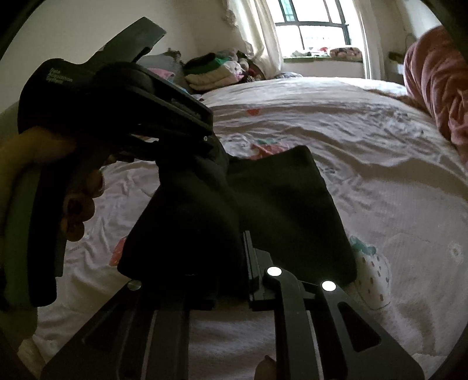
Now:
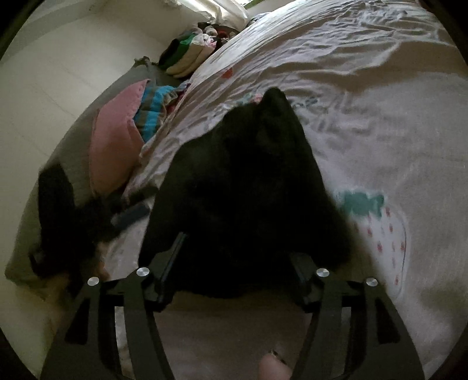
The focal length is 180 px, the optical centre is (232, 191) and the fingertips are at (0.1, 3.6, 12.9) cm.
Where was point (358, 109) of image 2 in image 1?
[364, 190]
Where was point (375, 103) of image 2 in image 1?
[378, 190]
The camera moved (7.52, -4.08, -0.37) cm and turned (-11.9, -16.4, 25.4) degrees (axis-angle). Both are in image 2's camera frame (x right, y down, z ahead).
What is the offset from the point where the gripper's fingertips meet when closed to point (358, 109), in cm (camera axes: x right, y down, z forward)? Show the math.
In image 1: (364, 190)
Lens distortion: too large to triangulate
Depth ≈ 12.8 cm
Right of the camera ≈ 12.1 cm
Down from the camera ≈ -7.9 cm
Offset = (right, down, depth) - fingertips = (12.1, -7.9, 12.8) - (0.1, 3.6, 12.9) = (12.0, -11.5, -0.1) cm
Is that point where the fingertips would close? no
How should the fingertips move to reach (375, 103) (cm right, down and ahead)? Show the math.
In image 1: (378, 190)
Lens distortion: too large to triangulate
Depth ≈ 11.3 cm
Right of the camera ≈ 13.4 cm
Down from the camera ≈ -8.4 cm
Offset = (right, down, depth) - fingertips = (13.4, -8.4, 11.3) - (0.1, 3.6, 12.9) = (13.3, -12.0, -1.6) cm
Is that point where the fingertips would close? no
